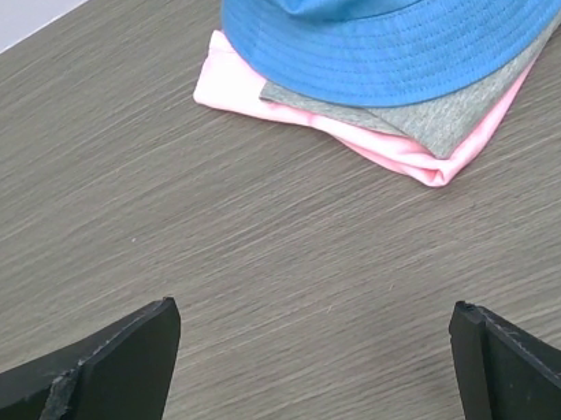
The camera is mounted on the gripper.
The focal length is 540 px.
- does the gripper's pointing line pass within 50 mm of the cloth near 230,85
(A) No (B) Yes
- A
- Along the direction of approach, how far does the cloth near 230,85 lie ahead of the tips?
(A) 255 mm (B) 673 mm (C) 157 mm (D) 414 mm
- A
